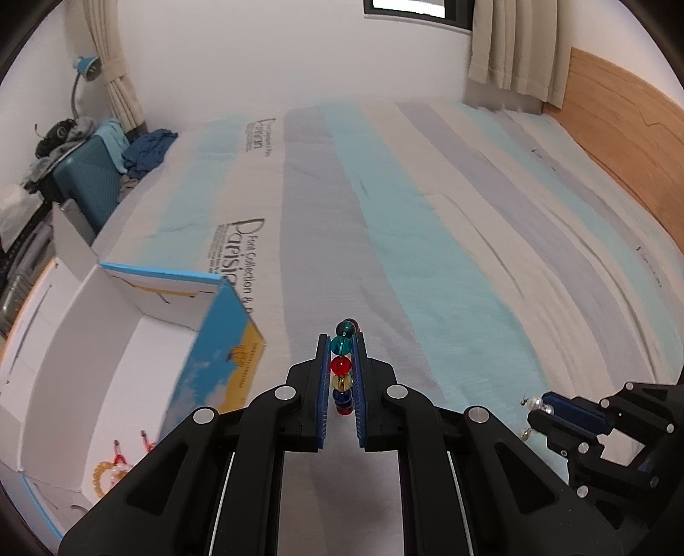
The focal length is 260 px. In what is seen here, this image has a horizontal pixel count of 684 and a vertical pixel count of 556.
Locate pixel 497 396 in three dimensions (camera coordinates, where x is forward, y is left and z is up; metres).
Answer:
(0.237, -0.179, -0.131)

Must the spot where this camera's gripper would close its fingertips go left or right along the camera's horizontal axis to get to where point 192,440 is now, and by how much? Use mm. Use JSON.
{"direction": "left", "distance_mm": 41}

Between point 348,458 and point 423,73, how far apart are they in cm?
127.9

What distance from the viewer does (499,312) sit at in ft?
1.002

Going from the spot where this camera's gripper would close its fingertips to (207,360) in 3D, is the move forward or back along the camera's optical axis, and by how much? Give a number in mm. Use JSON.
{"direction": "forward", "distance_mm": 51}

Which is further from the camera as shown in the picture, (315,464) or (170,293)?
(170,293)

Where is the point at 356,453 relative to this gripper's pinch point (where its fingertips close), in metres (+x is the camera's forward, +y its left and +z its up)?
(0.083, -0.017, -0.131)

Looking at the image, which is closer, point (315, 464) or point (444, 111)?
point (315, 464)

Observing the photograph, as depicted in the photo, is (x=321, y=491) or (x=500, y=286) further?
(x=500, y=286)

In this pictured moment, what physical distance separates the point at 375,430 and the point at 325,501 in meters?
0.200

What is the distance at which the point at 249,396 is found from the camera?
0.828 feet

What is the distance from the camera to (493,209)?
47.2 cm

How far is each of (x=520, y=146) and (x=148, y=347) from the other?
1.224 meters

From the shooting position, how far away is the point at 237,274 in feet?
1.251

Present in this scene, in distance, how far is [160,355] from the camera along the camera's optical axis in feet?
0.925

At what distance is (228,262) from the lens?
0.401 metres

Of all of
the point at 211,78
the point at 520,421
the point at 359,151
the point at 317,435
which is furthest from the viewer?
the point at 211,78

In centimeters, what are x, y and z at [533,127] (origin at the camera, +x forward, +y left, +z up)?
(82.8, -91.7, 72.4)

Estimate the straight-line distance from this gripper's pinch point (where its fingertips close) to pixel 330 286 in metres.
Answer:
0.226

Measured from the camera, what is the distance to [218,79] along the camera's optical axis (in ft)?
2.351

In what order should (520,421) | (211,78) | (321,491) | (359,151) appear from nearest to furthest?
1. (321,491)
2. (520,421)
3. (359,151)
4. (211,78)

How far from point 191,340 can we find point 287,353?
13.4cm

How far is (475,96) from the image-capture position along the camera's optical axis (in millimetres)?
919

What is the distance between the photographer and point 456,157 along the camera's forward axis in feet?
2.074

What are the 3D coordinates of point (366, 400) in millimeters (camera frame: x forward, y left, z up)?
(78, -8, -38)

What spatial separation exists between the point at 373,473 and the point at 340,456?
1.46 inches
